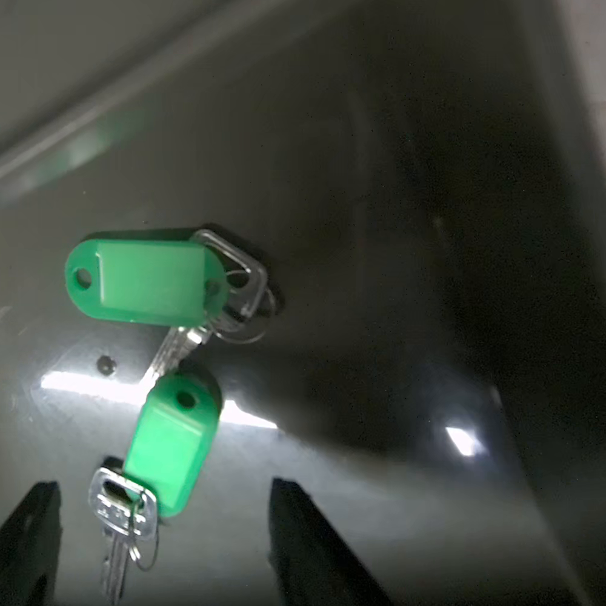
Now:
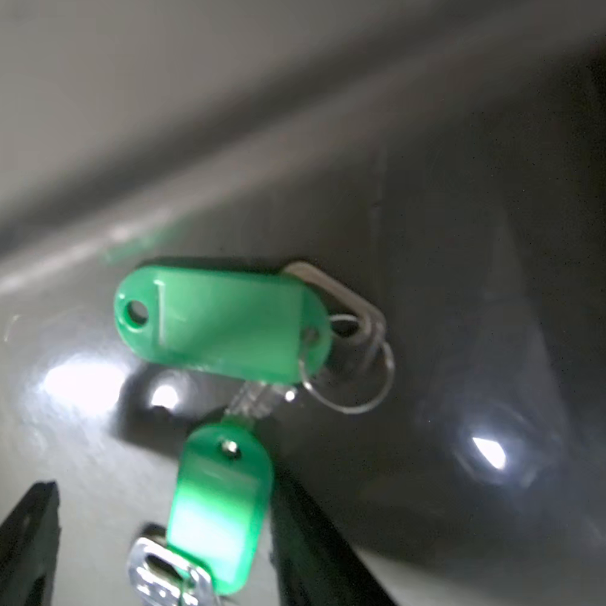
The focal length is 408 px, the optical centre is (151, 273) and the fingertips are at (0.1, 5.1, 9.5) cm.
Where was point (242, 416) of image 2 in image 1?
[167, 358]
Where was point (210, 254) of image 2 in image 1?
[138, 228]
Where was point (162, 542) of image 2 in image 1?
[119, 471]
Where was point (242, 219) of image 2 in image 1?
[161, 198]
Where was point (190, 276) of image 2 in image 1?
[122, 245]
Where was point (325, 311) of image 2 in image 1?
[222, 267]
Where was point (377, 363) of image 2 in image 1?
[262, 304]
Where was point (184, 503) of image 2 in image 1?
[141, 441]
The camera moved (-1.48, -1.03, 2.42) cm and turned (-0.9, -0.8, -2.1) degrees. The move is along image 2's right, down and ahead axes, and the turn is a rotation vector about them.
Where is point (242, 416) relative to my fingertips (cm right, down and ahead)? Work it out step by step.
Match in image 1: (167, 358)
Lens distortion: small
Without the rotation = (167, 358) rotated by (0.9, 0.8, 2.1) degrees = (170, 352)
Disparity in x = 170 − 242 = -72 px
Pixels from centre = 170 − 151 = 19 px
Depth = (focal length × move right − pixels from centre × move ahead) ÷ disparity = (408 × (-1.48) − 19 × 2.42) ÷ (-72) = (-603.84 − 45.98) ÷ (-72) = -649.82 ÷ (-72) = 9.0 cm
Right of the camera ≈ 2.0 cm
Down from the camera ≈ 3.0 cm
Offset = (right, down, depth) − fingertips = (2.0, 3.0, 9.0) − (0.1, 5.1, 9.5) = (1.9, -2.1, -0.5) cm
Between the fingers? no
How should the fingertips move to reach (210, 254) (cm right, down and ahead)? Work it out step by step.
Match in image 1: (138, 228)
Lens distortion: small
Without the rotation = (138, 228) rotated by (0.9, 0.8, 2.1) degrees = (145, 221)
Disparity in x = 145 − 210 = -65 px
Pixels from centre = 145 − 151 = -6 px
Depth = (focal length × move right − pixels from centre × move ahead) ÷ disparity = (408 × (-1.48) − (-6) × 2.42) ÷ (-65) = (-603.84 − (-14.52)) ÷ (-65) = -589.32 ÷ (-65) = 9.1 cm
Right of the camera = (x − centre x) × depth ÷ focal length = (210 − 151) × 9.1 ÷ 408 = 1.3 cm
Down from the camera = (y − centre y) × depth ÷ focal length = (254 − 273) × 9.1 ÷ 408 = -0.4 cm
Offset = (right, down, depth) − fingertips = (1.3, -0.4, 9.1) − (0.1, 5.1, 9.5) = (1.2, -5.5, -0.4) cm
Between the fingers? no
